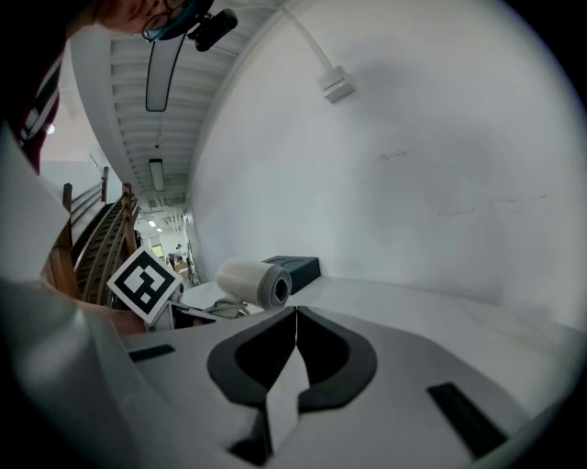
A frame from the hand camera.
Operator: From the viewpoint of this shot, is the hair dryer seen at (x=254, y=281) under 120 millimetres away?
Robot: no
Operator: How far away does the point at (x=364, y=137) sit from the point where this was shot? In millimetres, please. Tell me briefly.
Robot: The point at (x=364, y=137) is at a depth of 288 millimetres.
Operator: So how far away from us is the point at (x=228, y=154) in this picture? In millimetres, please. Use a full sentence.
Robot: The point at (x=228, y=154) appears at a camera distance of 815 millimetres.
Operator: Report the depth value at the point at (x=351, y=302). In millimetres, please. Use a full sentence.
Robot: From the viewpoint of this photo, the point at (x=351, y=302) is 291 millimetres away.
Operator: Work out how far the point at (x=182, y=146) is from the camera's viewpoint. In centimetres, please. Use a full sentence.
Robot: The camera sees the point at (x=182, y=146) at a depth of 159.5 centimetres.
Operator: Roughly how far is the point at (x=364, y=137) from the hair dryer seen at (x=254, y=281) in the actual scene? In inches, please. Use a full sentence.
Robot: The Euclidean distance from the point at (x=364, y=137) to the hair dryer seen at (x=254, y=281) measures 15.9 inches.
